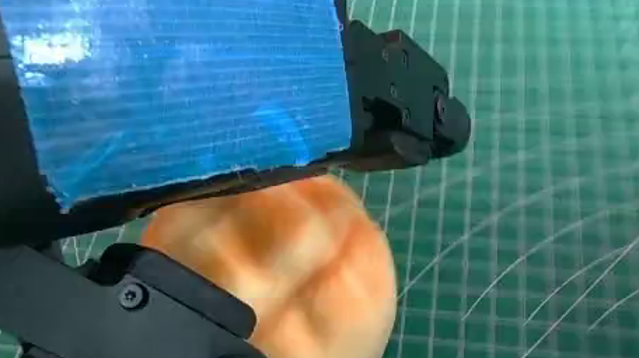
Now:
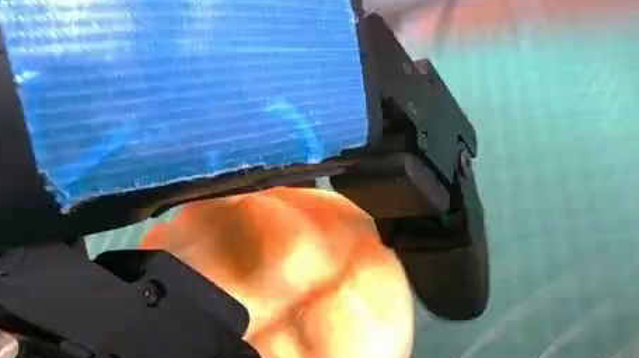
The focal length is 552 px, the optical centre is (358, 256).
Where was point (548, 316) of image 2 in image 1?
[560, 192]
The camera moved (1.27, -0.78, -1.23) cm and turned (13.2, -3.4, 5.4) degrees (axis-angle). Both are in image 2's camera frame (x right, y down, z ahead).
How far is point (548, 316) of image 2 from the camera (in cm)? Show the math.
Same point in image 1: (560, 192)
Lens distortion: small
Without the rotation = (560, 192) rotated by (-13.2, 3.4, -5.4) degrees = (596, 299)
Disparity in x = 596 − 548 = 48 px
Pixels from centre = 596 − 358 = 238 px
Depth = (focal length × move right − pixels from centre × move ahead) / disparity = (552 × 1.27 − 238 × (-1.23)) / 48 = (701.04 − (-292.74)) / 48 = 993.78 / 48 = 20.7 cm
